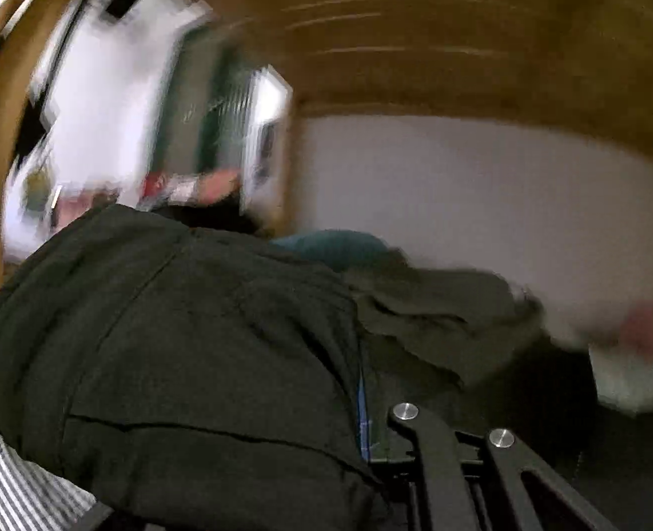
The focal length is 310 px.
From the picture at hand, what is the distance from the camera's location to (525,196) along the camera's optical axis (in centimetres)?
101.5

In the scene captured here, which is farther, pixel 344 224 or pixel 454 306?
pixel 344 224

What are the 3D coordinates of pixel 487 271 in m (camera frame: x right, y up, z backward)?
(0.624, -0.019, -1.070)

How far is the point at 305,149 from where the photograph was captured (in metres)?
1.306

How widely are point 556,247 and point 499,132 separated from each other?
1.744ft

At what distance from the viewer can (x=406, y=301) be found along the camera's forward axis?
22.50 inches

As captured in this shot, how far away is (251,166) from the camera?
1.379m

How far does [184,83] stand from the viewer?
1.703 meters

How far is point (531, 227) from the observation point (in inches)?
40.01

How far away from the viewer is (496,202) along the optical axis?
41.54 inches

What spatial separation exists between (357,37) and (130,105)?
161.1 centimetres

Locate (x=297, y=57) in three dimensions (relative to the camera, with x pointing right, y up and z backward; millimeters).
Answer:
(-109, 711, -865)

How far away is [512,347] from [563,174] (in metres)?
1.035

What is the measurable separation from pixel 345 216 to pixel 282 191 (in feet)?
0.963

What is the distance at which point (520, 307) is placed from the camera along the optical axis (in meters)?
0.501

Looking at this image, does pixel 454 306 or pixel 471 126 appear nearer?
pixel 454 306

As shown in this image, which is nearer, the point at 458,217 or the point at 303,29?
the point at 303,29

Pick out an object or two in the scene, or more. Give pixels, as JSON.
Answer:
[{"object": "striped cloth", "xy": [5, 487]}, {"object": "large black garment", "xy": [189, 348]}]
